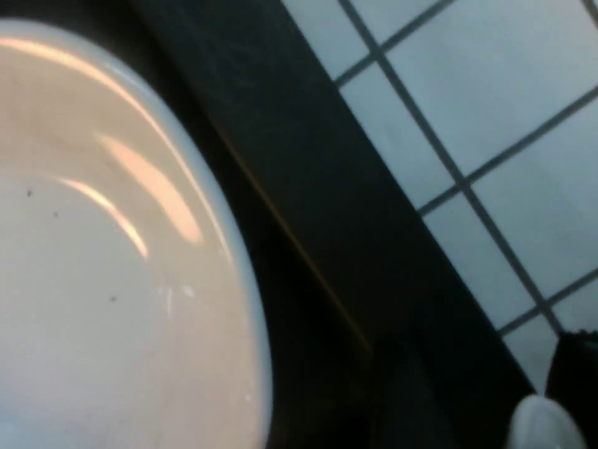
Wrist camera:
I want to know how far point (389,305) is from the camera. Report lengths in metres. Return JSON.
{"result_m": 0.122}

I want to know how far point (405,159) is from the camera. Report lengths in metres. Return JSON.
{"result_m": 0.134}

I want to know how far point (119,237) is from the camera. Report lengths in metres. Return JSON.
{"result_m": 0.137}

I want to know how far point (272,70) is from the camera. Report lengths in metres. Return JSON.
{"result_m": 0.115}

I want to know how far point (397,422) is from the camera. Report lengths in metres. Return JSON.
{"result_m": 0.083}

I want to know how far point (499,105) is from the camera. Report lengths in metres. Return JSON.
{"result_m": 0.131}

